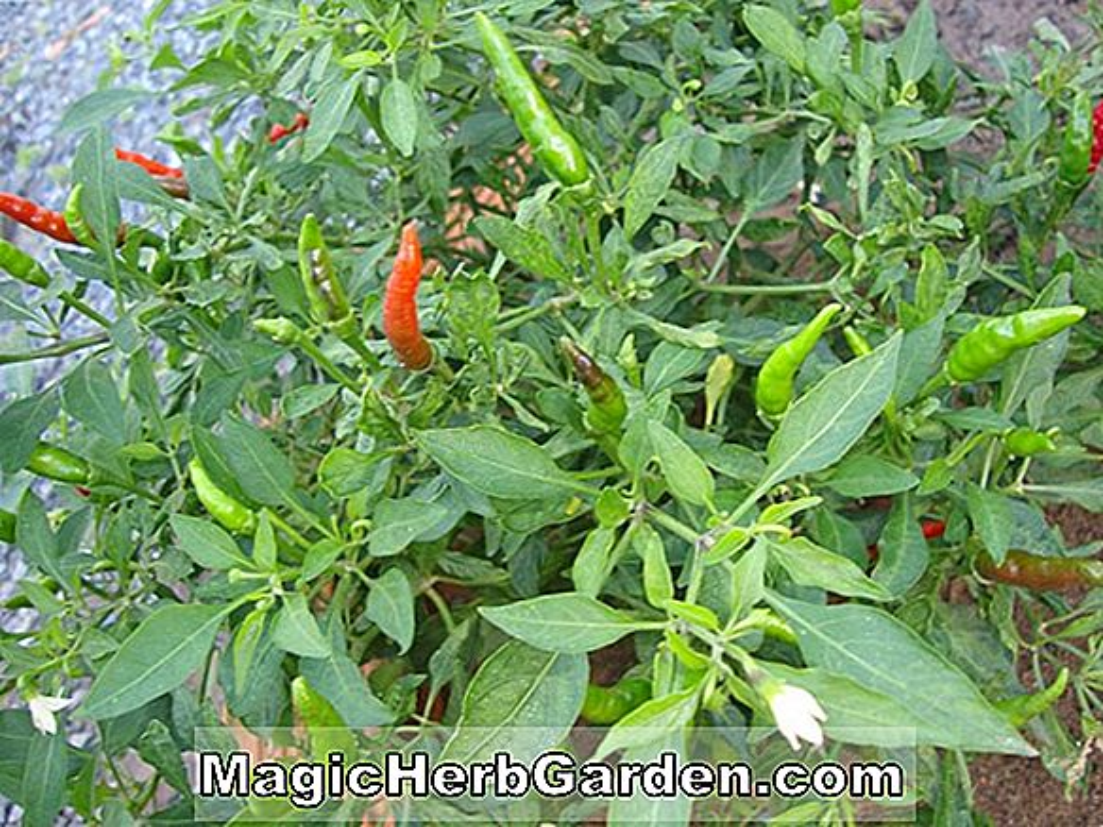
Comparing the green leaf at pixel (901, 673) and the white flower at pixel (796, 714), the one that measures more along its longest axis is the green leaf.
In real life, the green chili pepper at pixel (533, 110) is about 5.5 centimeters long.
The camera sees the green leaf at pixel (901, 673) at a depth of 49.6 centimeters.
The true width of the green chili pepper at pixel (533, 110) is 1.0 centimeters.
To grasp the red chili pepper at pixel (407, 304), the gripper must open about 0.8 centimeters.
